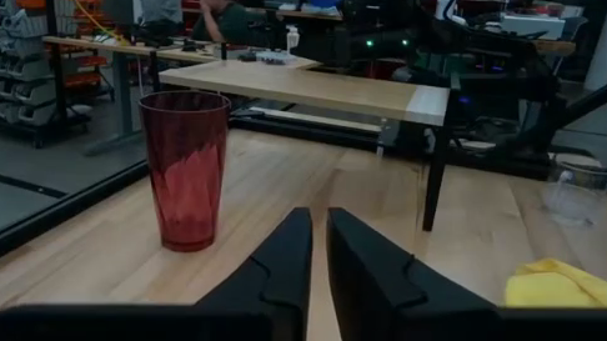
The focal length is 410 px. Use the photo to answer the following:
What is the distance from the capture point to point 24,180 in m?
2.54

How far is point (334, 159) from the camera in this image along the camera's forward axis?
2.415 feet

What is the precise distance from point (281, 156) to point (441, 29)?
1.137 feet

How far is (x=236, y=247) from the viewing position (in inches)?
17.84

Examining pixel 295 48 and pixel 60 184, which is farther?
pixel 60 184

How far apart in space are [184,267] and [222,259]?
0.04 meters

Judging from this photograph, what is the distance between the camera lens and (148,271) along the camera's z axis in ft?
1.31

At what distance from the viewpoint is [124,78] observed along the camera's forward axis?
3.18m

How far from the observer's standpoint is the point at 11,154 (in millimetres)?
2908

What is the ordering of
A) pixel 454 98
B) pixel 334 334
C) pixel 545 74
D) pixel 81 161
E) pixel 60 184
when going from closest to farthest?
1. pixel 334 334
2. pixel 454 98
3. pixel 545 74
4. pixel 60 184
5. pixel 81 161

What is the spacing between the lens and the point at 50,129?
3.25 meters

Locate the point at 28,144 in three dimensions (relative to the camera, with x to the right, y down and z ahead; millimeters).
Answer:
(-2206, -210, 3131)

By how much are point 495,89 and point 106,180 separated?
69.1cm

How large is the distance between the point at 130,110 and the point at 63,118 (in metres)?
0.59

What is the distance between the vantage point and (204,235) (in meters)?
0.44

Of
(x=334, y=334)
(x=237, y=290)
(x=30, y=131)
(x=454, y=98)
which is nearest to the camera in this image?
(x=237, y=290)

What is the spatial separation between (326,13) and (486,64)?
11.626ft

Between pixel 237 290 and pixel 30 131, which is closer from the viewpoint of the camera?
pixel 237 290

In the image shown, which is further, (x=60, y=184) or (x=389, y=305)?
(x=60, y=184)

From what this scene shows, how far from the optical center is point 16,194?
2.38 metres

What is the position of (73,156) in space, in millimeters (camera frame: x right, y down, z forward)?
(-1749, -104, 2989)

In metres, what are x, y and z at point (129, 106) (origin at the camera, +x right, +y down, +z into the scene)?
(-1.455, -0.532, 3.304)

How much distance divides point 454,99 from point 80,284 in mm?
455
